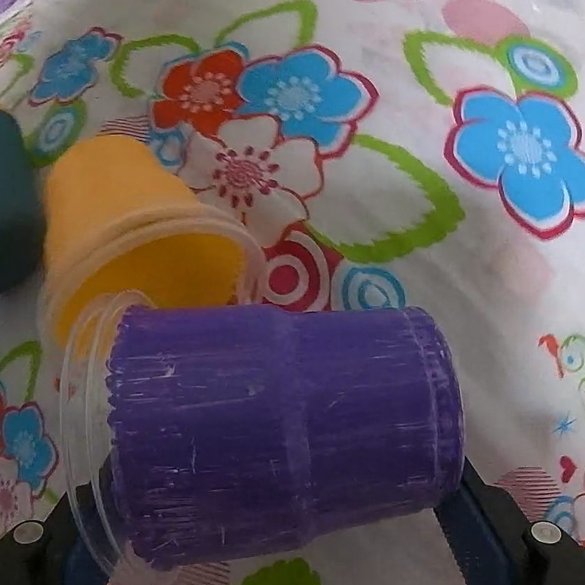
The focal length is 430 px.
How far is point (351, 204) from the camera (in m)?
0.173
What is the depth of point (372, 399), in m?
0.081
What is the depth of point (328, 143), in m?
0.182
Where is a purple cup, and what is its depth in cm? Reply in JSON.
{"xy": [283, 433], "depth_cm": 7.7}
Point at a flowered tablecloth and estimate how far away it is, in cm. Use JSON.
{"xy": [515, 60], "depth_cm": 17.7}
